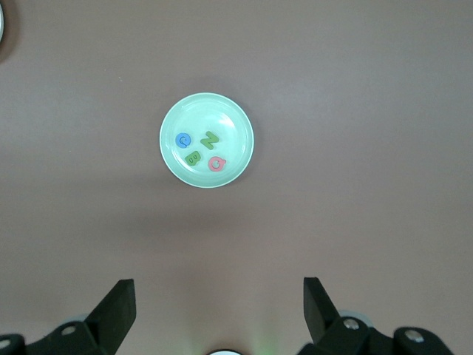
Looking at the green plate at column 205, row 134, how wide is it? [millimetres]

195 millimetres

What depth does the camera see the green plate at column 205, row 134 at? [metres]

0.619 metres

